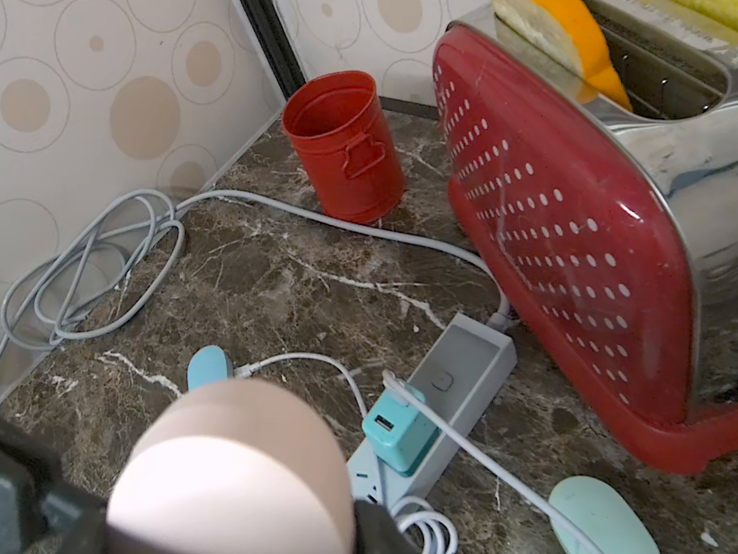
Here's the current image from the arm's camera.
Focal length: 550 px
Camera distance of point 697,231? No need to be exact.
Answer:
0.27m
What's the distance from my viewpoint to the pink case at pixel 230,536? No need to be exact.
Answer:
0.08m
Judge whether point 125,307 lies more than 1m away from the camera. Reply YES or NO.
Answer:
NO
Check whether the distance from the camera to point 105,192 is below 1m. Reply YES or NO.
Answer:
YES
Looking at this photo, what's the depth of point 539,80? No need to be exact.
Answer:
0.31m
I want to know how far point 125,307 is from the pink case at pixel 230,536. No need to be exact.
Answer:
0.59m
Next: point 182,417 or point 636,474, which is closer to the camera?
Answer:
point 182,417
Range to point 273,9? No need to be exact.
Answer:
0.73m
